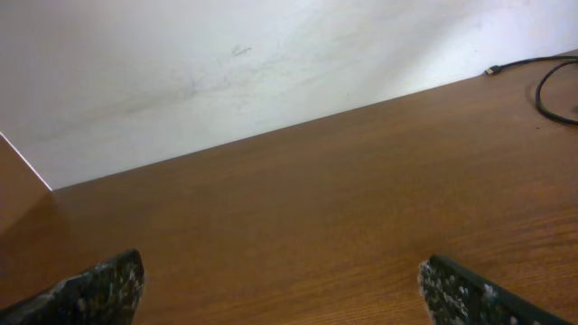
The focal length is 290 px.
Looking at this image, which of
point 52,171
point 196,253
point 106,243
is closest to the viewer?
point 196,253

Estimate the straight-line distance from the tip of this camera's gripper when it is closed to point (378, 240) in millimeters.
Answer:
240

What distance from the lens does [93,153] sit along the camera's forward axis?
2.056 ft

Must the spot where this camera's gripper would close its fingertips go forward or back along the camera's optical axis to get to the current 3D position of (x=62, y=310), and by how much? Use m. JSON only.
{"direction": "back", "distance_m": 0.035}

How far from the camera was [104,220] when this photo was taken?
19.29 inches

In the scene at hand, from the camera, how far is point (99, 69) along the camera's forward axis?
544 millimetres

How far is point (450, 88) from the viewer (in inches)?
23.01

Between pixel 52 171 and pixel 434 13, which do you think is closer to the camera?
pixel 434 13

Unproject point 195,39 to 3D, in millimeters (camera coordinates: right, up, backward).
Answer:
(-172, 226, -533)

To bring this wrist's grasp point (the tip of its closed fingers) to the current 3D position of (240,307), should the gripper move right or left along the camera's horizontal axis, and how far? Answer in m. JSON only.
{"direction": "left", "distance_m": 0.047}

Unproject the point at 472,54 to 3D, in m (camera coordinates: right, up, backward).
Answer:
(0.367, 0.217, -0.581)

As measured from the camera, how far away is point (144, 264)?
0.37 m

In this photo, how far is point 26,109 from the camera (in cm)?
56.9

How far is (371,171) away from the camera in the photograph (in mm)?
416

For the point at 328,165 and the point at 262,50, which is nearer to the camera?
the point at 328,165

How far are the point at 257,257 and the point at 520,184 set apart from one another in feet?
1.01

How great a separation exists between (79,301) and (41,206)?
28.29 inches

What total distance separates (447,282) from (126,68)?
61.9 centimetres

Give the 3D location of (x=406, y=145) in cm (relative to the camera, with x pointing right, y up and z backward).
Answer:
(18.0, 2.6, -45.0)

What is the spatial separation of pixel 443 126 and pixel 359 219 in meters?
0.24

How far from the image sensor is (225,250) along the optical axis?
356 millimetres

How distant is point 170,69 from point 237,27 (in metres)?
0.15

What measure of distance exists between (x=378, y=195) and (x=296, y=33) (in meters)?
0.34

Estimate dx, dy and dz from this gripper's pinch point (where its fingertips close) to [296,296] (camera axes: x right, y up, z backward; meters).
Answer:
(0.008, -0.093, -0.183)

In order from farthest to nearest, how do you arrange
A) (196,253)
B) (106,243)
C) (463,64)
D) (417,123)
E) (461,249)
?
(463,64) > (417,123) > (106,243) > (196,253) > (461,249)

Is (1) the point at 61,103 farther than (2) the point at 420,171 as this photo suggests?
Yes

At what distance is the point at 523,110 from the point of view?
1.475ft
